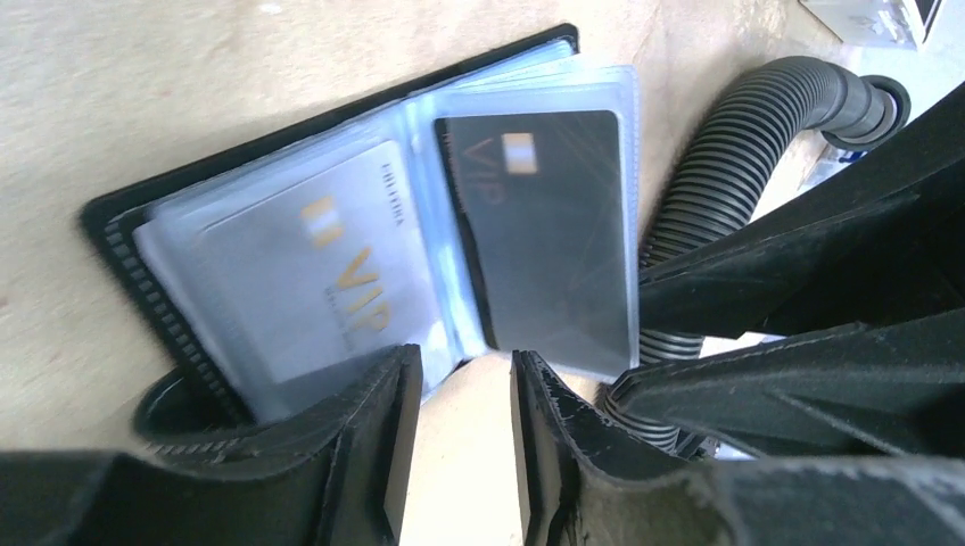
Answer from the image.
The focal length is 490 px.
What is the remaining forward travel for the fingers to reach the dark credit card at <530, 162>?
29mm.
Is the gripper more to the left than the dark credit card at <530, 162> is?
Yep.
